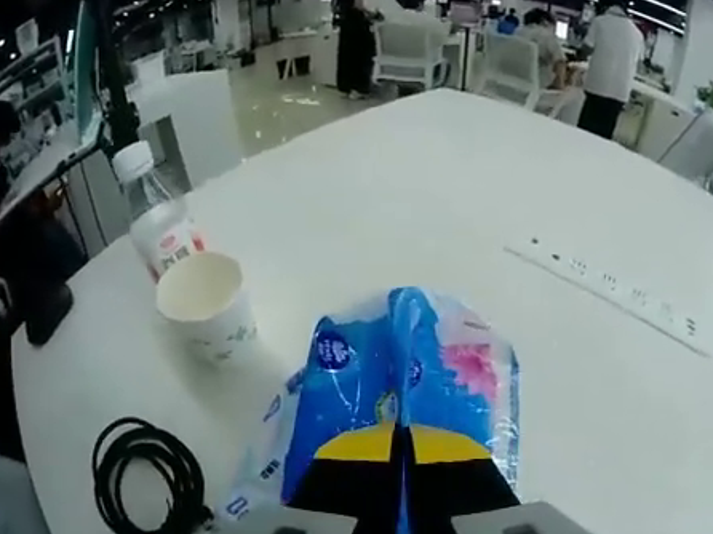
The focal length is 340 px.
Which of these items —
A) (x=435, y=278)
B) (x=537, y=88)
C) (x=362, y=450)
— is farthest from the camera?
(x=537, y=88)

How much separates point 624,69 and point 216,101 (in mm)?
2647

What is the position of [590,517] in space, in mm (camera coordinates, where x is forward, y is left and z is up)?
(144, -158, -178)

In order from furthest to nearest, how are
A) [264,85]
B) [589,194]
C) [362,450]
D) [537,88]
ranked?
1. [264,85]
2. [537,88]
3. [589,194]
4. [362,450]

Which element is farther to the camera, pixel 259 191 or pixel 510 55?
pixel 510 55

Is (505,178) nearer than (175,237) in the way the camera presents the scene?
No

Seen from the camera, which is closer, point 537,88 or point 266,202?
point 266,202

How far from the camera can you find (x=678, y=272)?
0.30 m

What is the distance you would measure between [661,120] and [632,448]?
286.2 centimetres

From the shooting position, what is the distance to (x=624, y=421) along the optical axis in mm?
191

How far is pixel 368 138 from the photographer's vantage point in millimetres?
596

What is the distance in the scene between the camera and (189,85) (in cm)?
152.8

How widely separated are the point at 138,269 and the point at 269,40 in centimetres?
585.7

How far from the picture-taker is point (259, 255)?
0.38 metres

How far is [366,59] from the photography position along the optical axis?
118.52 inches

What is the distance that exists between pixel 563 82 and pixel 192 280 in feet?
8.25

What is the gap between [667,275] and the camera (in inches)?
11.77

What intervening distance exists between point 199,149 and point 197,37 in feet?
13.56

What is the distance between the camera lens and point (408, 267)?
13.47 inches

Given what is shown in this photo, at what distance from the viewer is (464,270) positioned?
1.092 feet

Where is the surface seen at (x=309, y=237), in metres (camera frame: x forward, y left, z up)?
(0.390, 0.055, 0.034)

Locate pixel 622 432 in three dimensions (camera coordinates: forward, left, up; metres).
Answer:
(0.185, -0.210, -0.134)

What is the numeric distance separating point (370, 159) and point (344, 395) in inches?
18.15
